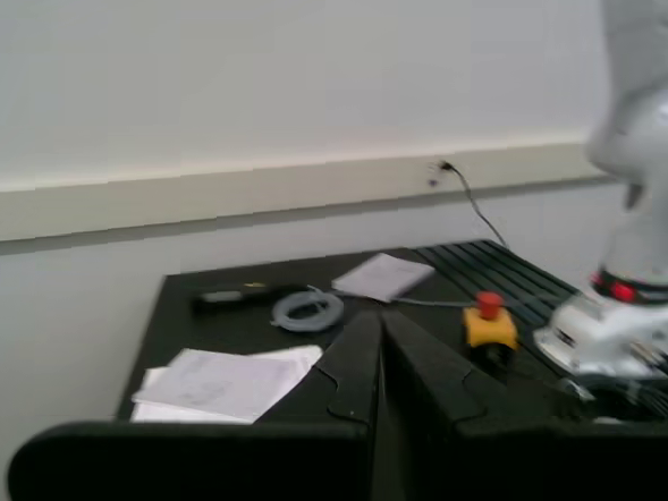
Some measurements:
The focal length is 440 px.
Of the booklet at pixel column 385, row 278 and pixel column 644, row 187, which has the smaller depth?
pixel column 644, row 187
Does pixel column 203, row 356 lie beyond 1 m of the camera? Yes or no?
no
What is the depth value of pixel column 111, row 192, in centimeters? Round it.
105 cm
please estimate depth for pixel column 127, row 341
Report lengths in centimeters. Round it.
119 cm
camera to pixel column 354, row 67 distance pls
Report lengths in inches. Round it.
44 in
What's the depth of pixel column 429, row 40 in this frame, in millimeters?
1156 mm
